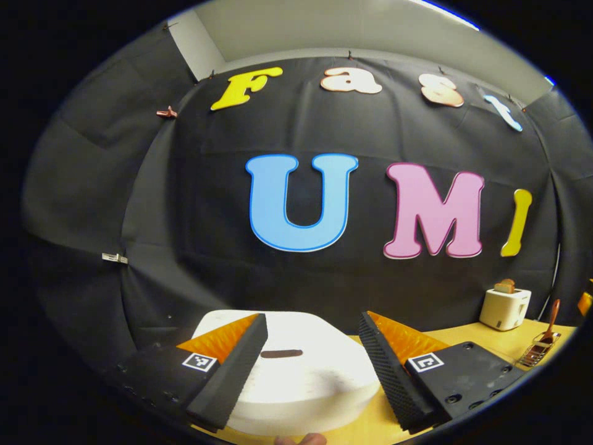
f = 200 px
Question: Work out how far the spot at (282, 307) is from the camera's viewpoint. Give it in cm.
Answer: The spot at (282, 307) sits about 57.9 cm away.

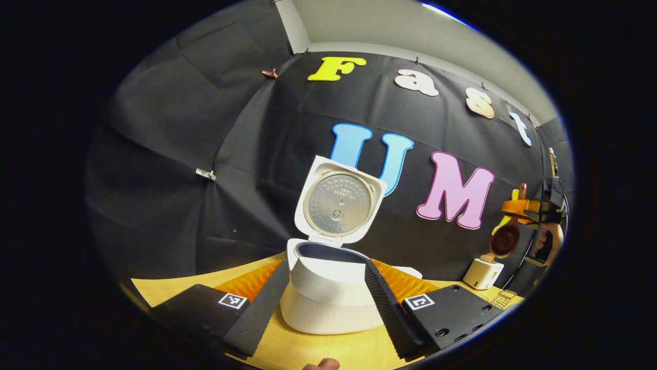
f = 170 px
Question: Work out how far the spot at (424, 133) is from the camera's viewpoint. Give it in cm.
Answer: The spot at (424, 133) sits about 57.7 cm away.

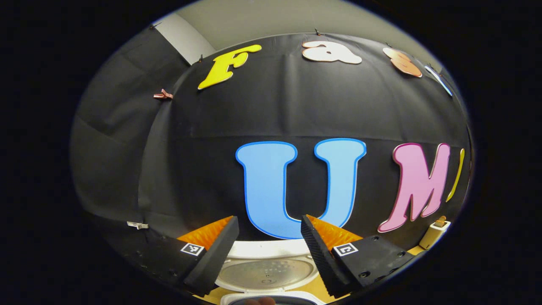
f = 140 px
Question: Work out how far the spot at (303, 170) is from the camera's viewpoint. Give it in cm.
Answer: The spot at (303, 170) sits about 31.8 cm away.

